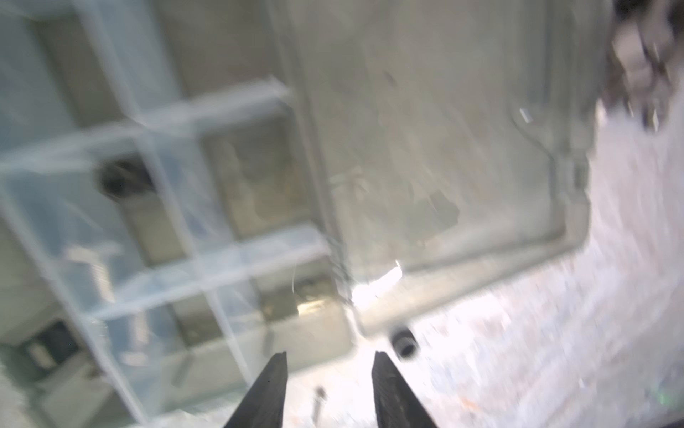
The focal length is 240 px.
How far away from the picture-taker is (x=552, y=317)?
23.0 centimetres

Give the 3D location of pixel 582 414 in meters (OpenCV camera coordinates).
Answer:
(0.286, 0.203, 0.274)

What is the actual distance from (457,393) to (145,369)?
27.0 centimetres

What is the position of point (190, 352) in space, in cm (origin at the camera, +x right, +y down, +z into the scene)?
(-11.5, 9.6, 19.3)

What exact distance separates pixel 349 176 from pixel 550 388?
30.8 centimetres

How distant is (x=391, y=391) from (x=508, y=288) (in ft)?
0.66

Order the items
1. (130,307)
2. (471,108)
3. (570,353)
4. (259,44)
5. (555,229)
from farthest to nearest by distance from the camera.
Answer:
(570,353), (555,229), (471,108), (259,44), (130,307)

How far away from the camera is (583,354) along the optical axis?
0.25m

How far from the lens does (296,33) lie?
0.14m

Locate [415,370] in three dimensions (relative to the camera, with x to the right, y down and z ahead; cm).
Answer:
(7.7, 12.9, 22.7)

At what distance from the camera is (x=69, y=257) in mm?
119

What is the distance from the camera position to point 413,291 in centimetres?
20.4

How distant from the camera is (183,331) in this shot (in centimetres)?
18.8

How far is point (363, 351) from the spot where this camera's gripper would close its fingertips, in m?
0.14

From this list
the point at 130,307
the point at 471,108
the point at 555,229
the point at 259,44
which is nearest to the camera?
the point at 130,307

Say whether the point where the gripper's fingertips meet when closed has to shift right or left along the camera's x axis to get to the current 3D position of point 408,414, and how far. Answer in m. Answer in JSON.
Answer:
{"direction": "right", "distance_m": 0.020}

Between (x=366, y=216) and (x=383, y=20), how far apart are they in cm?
11.7

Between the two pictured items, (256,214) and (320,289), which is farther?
(320,289)

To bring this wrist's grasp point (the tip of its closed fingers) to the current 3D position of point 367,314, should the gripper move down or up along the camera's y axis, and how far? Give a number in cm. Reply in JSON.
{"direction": "down", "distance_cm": 2.1}

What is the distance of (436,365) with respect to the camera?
0.23 m

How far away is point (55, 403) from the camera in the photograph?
14.7cm

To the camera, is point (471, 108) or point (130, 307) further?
point (471, 108)

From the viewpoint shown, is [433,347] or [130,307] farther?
[433,347]

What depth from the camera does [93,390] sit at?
168 mm

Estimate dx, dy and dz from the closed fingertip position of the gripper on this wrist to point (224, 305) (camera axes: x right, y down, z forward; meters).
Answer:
(-0.059, -0.009, 0.038)

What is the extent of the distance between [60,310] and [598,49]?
1.334ft

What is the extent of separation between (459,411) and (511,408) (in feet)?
0.20
